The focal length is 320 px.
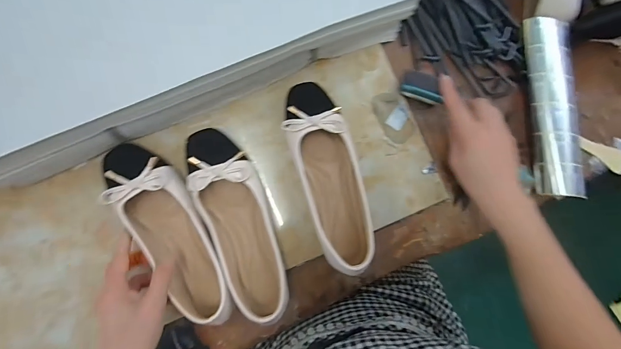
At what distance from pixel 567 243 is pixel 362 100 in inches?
77.41

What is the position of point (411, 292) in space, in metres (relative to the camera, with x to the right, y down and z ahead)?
(0.158, 0.183, 0.492)

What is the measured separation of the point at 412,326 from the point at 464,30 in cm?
41.5

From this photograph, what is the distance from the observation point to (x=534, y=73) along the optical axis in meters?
0.44

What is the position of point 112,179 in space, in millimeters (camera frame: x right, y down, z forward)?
(-235, 6, 375)

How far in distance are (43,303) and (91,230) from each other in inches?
4.04

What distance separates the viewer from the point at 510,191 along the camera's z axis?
36.8 cm

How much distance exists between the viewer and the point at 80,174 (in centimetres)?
41.7

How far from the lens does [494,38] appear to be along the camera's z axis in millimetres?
442

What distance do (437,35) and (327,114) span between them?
0.21m

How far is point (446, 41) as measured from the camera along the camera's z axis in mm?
455

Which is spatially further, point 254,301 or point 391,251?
point 391,251

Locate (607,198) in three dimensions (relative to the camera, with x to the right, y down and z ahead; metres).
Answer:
(1.387, 0.113, 1.479)

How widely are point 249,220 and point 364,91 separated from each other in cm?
23.5

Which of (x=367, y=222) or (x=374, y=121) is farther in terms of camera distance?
(x=374, y=121)

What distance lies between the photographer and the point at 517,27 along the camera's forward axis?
45.2cm

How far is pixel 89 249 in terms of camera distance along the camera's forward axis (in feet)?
1.36

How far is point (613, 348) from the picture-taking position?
1.019 ft

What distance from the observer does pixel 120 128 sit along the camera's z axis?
14.99 inches

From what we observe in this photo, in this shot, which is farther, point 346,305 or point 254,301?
point 346,305

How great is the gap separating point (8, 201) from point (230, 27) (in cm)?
37.9
